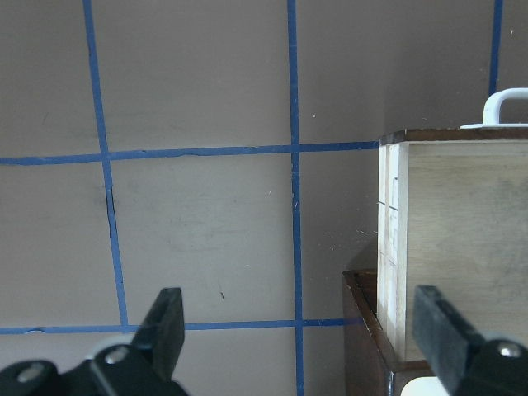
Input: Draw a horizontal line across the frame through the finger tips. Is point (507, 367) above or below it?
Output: Below
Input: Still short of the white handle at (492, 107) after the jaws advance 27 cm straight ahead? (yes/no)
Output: No
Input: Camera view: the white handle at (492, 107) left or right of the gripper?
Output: Right
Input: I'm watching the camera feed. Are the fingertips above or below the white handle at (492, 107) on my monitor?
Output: Below
